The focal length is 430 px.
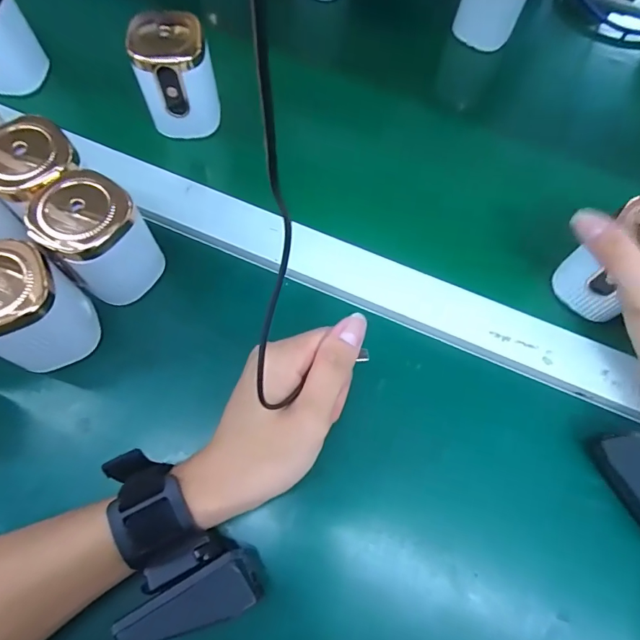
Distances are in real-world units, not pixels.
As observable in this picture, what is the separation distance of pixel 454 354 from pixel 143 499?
0.217 metres

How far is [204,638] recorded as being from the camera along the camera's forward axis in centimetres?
26.4

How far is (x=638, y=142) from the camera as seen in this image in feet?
1.954

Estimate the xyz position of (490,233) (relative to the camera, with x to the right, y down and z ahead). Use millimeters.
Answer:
(281, -143, 714)

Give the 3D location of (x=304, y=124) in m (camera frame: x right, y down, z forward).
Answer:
(-0.021, -0.274, 0.613)

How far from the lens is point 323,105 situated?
0.608 m

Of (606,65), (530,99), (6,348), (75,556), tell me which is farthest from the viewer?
(530,99)

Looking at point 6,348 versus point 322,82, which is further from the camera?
point 322,82

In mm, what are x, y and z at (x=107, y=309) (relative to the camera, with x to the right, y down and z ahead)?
(-148, -7, 306)

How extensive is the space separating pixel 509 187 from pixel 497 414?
49.2 centimetres

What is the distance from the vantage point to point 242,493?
219 millimetres

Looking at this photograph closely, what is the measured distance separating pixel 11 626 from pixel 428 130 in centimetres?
69.3

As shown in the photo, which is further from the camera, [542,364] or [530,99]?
[530,99]

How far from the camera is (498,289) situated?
74.0 cm

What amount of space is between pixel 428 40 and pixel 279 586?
2.143 ft

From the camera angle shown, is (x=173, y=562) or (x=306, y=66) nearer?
(x=173, y=562)

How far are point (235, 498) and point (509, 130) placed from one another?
64.4cm

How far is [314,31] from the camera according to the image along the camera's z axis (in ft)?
1.787

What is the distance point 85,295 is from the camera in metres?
0.295

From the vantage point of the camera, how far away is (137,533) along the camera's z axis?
8.22 inches

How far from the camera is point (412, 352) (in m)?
0.310

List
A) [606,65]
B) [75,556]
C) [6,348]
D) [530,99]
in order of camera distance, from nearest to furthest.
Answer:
[75,556] < [6,348] < [606,65] < [530,99]

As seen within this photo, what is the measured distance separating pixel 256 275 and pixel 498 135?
49.2cm
